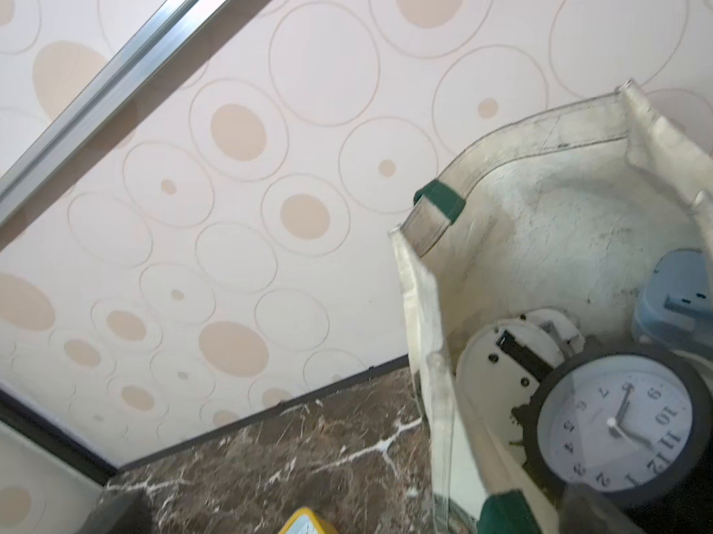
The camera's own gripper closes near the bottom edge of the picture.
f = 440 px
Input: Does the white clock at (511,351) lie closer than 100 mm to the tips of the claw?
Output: no
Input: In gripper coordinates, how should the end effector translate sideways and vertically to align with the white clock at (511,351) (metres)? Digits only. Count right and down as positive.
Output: (0.123, 0.132)
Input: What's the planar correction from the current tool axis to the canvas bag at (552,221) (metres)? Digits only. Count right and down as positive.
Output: (0.185, 0.072)
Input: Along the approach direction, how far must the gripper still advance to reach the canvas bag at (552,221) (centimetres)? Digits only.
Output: 33.2
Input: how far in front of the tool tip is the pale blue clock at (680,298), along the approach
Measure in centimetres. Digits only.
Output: 21.9
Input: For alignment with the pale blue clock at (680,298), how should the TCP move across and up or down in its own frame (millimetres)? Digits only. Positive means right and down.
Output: (237, 83)
